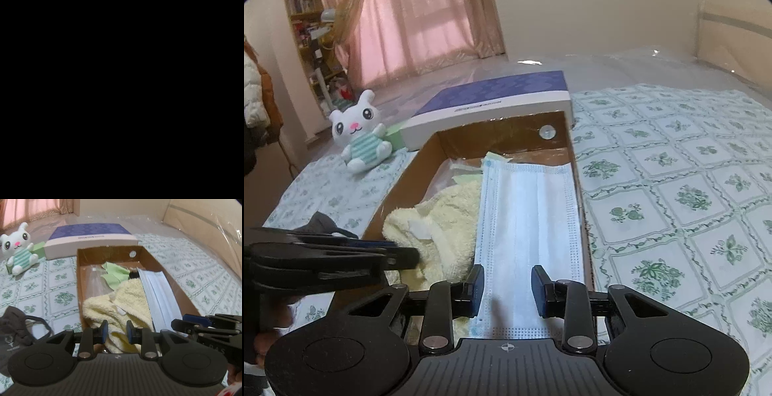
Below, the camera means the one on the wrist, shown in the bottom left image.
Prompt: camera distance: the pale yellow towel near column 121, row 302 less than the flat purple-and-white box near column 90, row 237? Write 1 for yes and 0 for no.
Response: 1

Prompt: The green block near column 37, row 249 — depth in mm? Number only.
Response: 319

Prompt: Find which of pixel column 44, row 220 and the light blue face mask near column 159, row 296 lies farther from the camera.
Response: pixel column 44, row 220

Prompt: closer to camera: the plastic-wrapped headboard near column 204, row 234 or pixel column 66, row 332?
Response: pixel column 66, row 332

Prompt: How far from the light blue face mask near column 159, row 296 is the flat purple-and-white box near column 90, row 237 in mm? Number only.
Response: 319

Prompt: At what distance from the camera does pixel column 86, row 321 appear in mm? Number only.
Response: 178

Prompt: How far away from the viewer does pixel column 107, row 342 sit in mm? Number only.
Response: 163

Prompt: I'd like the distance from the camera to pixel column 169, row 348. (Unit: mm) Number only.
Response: 65

